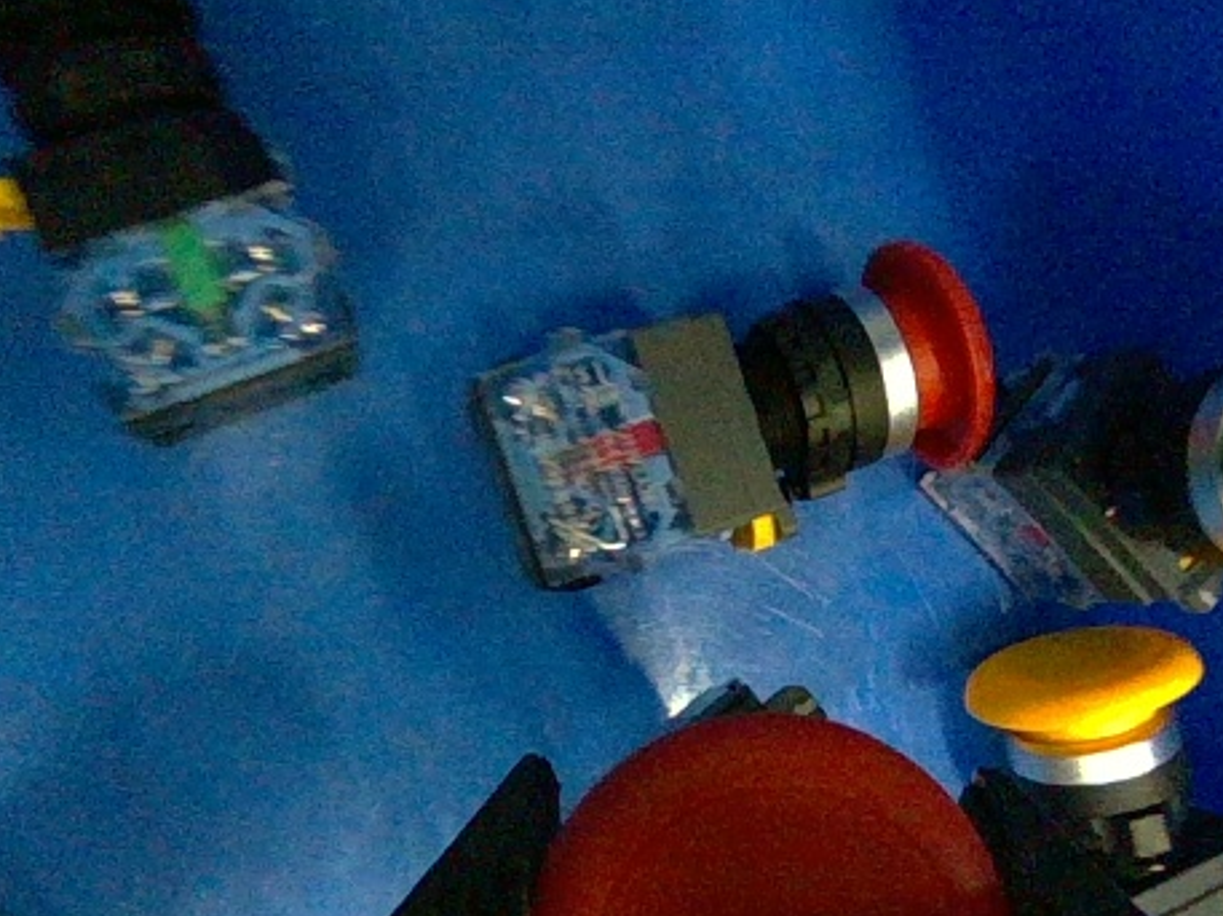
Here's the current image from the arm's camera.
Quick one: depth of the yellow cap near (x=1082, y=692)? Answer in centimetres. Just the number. 17
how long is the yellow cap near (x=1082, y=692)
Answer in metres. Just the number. 0.04
